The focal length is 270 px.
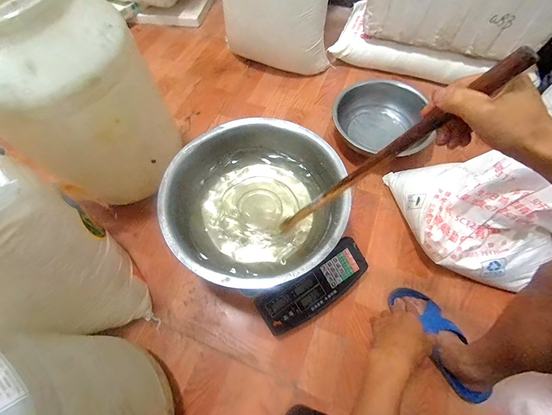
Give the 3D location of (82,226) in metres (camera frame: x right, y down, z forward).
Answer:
(-0.461, 0.045, 0.642)

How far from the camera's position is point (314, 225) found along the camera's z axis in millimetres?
745

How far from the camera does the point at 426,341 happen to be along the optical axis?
1.562ft

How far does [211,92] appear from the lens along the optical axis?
45.14 inches

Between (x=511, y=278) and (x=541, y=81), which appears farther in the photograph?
(x=541, y=81)

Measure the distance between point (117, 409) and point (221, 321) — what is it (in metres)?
0.338

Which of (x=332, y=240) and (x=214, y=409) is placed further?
(x=214, y=409)

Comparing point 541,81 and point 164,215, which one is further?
point 541,81

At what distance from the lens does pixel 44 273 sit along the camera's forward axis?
0.556 metres

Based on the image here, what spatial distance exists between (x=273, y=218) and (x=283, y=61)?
0.787 meters

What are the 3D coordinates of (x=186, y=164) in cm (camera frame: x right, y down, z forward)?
(-24.6, -11.7, 74.1)

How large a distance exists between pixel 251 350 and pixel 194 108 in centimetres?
93.0

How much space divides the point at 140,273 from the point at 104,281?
0.147 metres

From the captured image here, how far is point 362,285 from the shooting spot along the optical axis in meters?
0.790

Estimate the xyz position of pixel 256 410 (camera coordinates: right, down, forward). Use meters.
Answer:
(-0.048, 0.498, 0.678)

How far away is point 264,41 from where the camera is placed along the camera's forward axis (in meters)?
1.128

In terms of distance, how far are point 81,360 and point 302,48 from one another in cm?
117.9

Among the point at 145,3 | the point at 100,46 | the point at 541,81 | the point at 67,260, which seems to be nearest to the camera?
the point at 100,46

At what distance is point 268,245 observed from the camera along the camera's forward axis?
72.8cm

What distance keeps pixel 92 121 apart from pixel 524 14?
50.80 inches

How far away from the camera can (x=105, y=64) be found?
56.3cm

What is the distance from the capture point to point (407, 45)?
1.082 metres

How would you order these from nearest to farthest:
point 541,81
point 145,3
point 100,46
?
point 100,46 → point 541,81 → point 145,3
